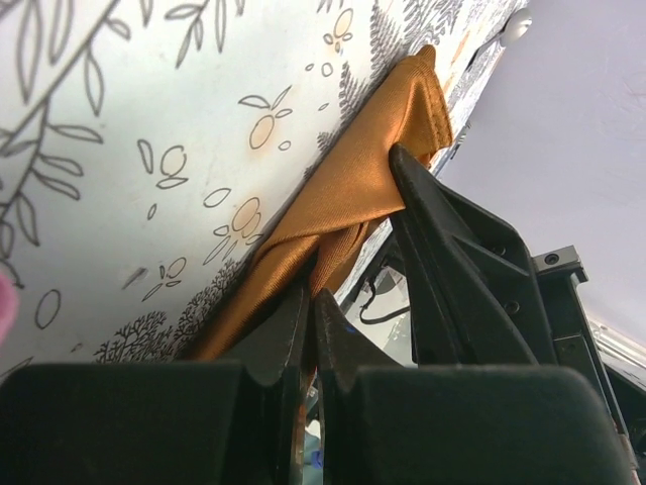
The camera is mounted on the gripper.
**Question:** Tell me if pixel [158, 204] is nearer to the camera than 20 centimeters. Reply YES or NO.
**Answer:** YES

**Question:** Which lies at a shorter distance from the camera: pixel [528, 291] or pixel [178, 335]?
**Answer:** pixel [178, 335]

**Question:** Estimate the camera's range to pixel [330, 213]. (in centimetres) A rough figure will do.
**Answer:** 12

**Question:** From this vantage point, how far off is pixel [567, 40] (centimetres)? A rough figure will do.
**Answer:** 52

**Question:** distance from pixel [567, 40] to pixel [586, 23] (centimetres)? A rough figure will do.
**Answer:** 3

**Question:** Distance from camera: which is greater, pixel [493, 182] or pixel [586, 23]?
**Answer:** pixel [493, 182]

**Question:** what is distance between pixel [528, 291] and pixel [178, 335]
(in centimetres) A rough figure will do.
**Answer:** 14

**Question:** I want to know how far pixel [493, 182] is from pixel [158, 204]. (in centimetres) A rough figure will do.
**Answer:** 78

